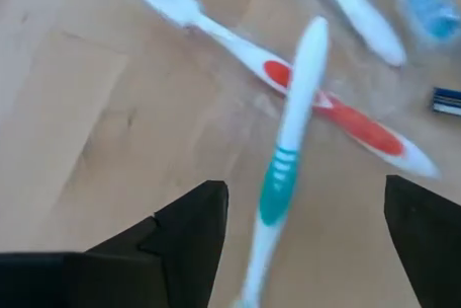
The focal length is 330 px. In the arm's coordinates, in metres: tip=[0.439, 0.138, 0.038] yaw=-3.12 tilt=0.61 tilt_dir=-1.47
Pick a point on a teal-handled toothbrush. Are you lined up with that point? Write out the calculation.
Teal-handled toothbrush: at (284, 150)
Where the gripper would land, going straight down: (302, 193)
Offset right in the image ≈ -0.007 m
Offset up in the image ≈ 0.016 m
Image right, in the arm's axes = (cos(yaw), sin(yaw)) = (cos(-3.12), sin(-3.12)) = (-1.000, -0.022)
Image up, in the arm's axes = (-sin(yaw), cos(yaw)) = (0.022, -1.000)
Move = offset right * image right + offset up * image up = -0.007 * (-1.000, -0.022) + 0.016 * (0.022, -1.000) = (0.007, -0.016) m
New position = tip + move = (0.439, 0.138) + (0.007, -0.016) = (0.446, 0.122) m
Length of the move = sqrt(0.007^2 + (-0.016)^2) = 0.017 m
Lined up (within 0.02 m)? 0.017 < 0.02, so yes
